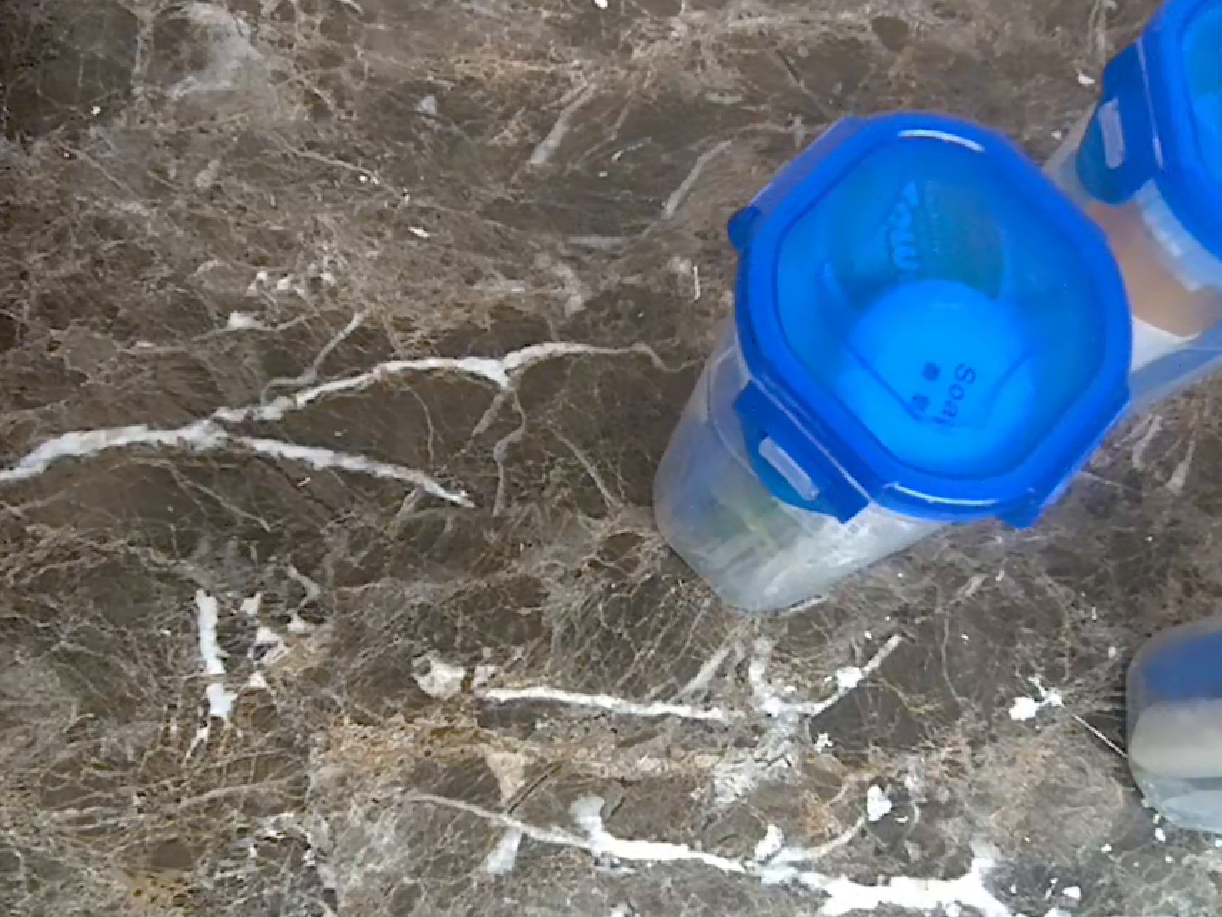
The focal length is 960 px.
Can you estimate how wide the blue clip lid at pixel (x=930, y=292) actually is? Measure in cm. Answer: 8.6
